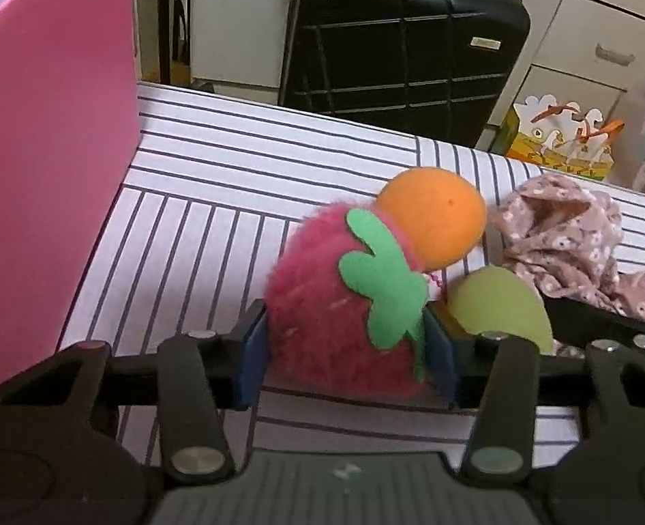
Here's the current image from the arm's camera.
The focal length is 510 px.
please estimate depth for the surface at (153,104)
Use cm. About 22.8 centimeters
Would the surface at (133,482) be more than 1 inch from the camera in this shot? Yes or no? Yes
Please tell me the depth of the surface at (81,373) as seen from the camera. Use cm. About 8.4 centimeters
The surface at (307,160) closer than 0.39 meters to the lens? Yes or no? Yes
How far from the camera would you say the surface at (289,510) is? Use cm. About 5.3 centimeters
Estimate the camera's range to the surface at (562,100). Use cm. About 101.0 centimeters
